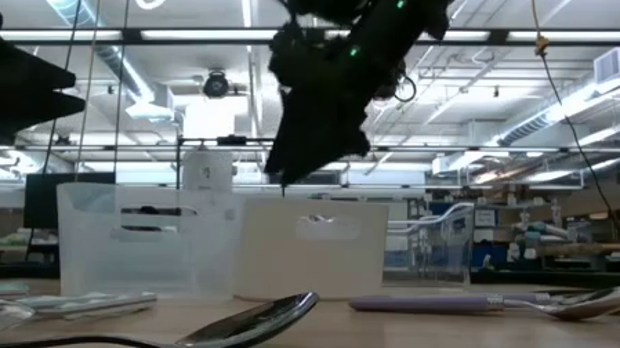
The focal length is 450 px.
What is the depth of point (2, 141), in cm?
44.9
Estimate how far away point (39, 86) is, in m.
0.37
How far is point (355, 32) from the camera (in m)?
0.42
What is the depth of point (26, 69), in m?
0.36
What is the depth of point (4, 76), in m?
0.35
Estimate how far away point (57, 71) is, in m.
0.38
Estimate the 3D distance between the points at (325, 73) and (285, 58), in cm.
3.8
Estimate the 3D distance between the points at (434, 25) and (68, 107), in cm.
35.0
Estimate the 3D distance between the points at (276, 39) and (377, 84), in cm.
10.6
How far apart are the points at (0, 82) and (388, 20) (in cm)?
33.1
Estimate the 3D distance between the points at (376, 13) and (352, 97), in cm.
8.1
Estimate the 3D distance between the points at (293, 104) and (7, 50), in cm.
23.9
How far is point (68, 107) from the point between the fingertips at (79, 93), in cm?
2.6
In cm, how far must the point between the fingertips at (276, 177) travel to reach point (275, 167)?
2.6
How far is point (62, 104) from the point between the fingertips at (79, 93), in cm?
2.9
